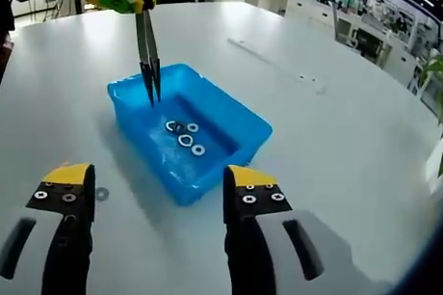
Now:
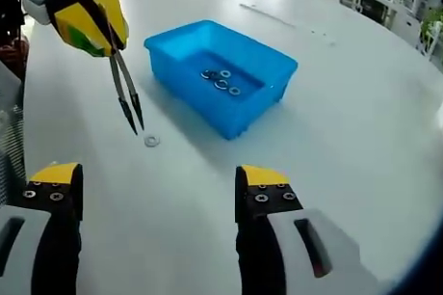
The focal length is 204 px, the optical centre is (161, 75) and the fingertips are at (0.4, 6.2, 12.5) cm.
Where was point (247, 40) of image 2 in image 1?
[221, 95]
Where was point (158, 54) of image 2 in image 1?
[120, 102]
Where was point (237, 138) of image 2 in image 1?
[190, 204]
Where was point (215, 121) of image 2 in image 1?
[169, 184]
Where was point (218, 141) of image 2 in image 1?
[170, 204]
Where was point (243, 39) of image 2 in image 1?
[217, 91]
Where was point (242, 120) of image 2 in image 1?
[198, 188]
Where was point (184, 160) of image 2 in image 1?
[131, 222]
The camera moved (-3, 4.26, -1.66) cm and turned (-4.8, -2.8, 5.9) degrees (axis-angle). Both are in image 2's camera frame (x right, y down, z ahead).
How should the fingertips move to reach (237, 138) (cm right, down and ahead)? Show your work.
Match in image 1: (190, 204)
Lens distortion: too large to triangulate
Estimated depth ~ 19.2 cm
Right of the camera ~ 7.8 cm
Down from the camera ~ 6.4 cm
From the fingertips = (right, down, depth) - fingertips = (7.8, 6.4, 19.2) - (0.4, 6.2, 12.5) = (7.4, 0.2, 6.7) cm
Between the fingers? no
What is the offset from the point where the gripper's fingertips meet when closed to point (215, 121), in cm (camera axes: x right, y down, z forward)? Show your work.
Match in image 1: (169, 184)
Lens distortion: too large to triangulate
Estimated depth ~ 19.8 cm
Right of the camera ~ 5.4 cm
Down from the camera ~ 4.7 cm
From the fingertips = (right, down, depth) - fingertips = (5.4, 4.7, 19.8) - (0.4, 6.2, 12.5) = (5.0, -1.5, 7.3) cm
Between the fingers? no
